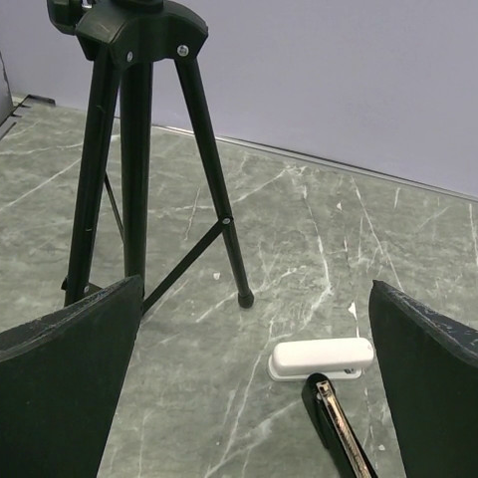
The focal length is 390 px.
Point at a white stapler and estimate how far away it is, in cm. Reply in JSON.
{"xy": [323, 358], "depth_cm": 39.0}
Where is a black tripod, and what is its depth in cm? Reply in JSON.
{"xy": [132, 149], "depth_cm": 25.3}
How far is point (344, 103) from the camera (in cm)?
64.7
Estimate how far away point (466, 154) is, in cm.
70.2
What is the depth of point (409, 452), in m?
0.105
